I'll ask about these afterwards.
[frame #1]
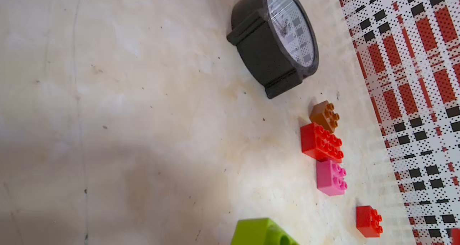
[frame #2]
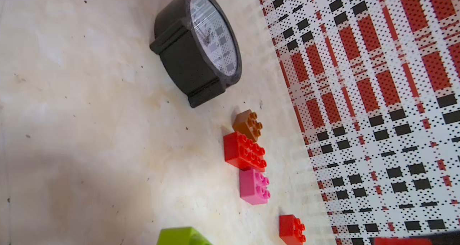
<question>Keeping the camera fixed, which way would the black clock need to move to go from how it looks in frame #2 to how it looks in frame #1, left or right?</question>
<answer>Right.</answer>
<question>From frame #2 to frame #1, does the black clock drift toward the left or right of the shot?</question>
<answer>Right.</answer>
